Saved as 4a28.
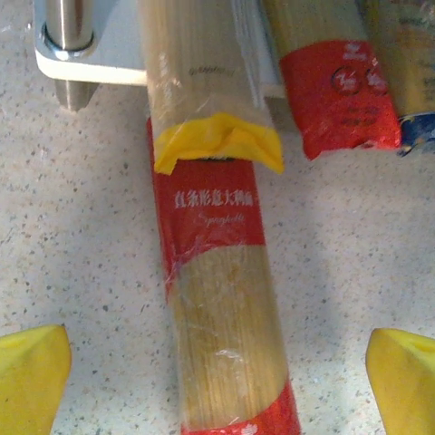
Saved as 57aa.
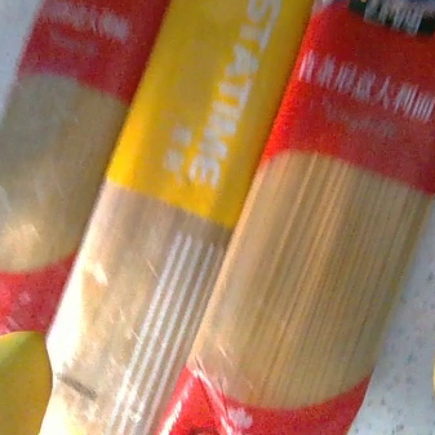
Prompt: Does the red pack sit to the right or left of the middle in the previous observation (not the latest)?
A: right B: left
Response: A

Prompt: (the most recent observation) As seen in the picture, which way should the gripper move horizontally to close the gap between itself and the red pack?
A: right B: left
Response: B

